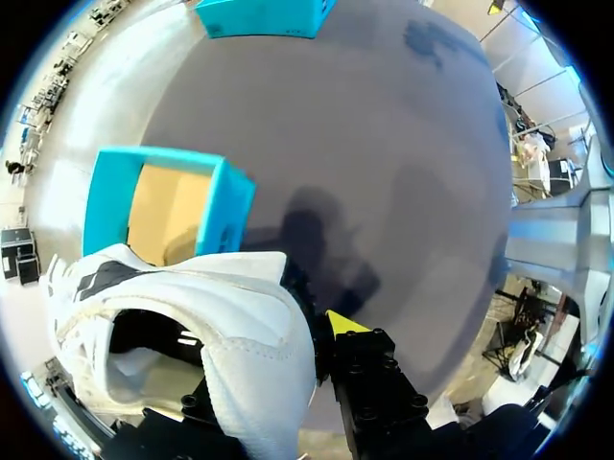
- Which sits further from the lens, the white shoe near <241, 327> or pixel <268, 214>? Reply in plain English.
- Pixel <268, 214> lies farther out.
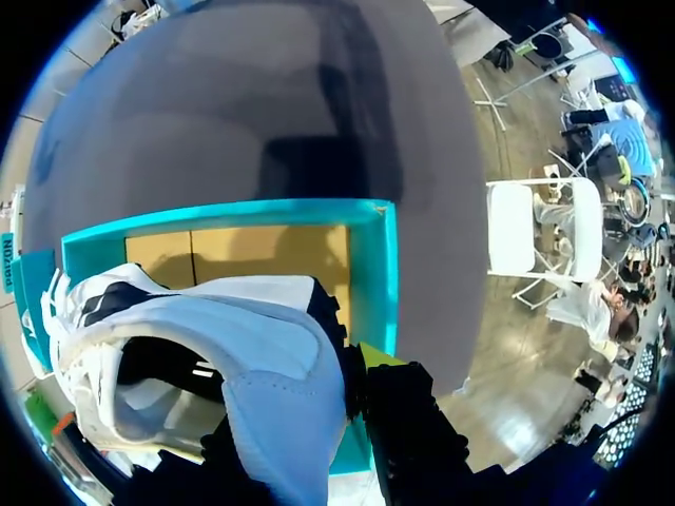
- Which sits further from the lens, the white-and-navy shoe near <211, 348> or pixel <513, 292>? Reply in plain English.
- Pixel <513, 292> lies farther out.
